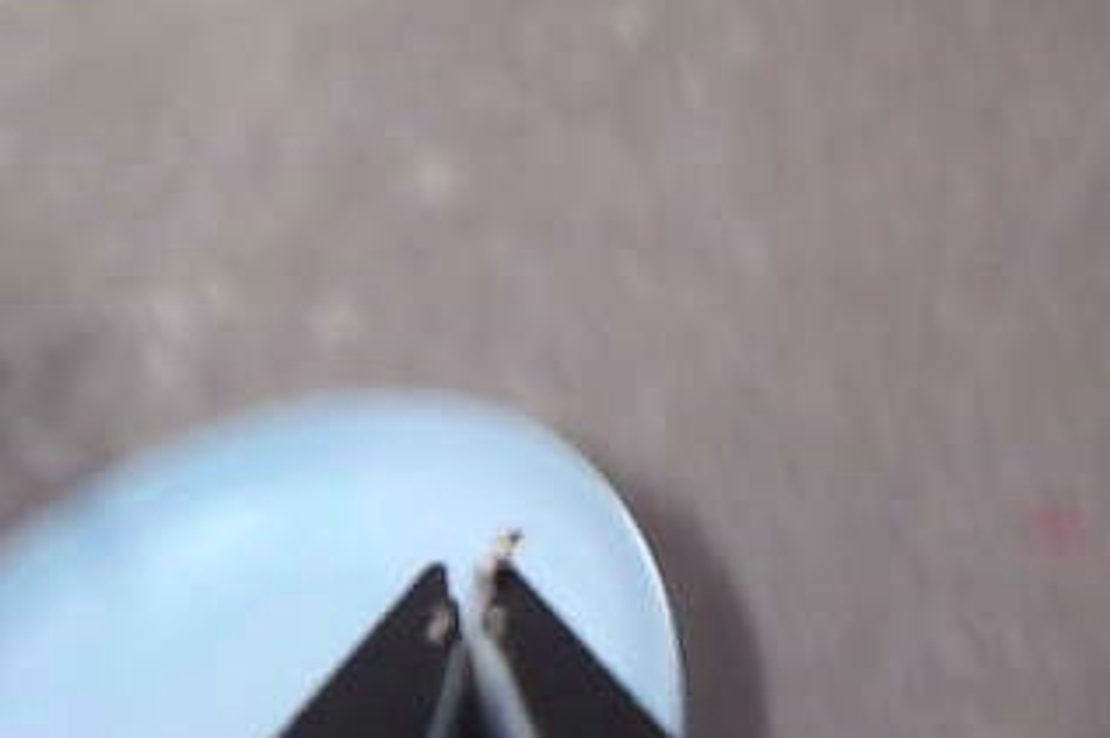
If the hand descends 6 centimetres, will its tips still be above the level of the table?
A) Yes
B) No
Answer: A)
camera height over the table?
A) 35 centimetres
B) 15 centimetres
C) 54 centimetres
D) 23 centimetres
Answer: D)
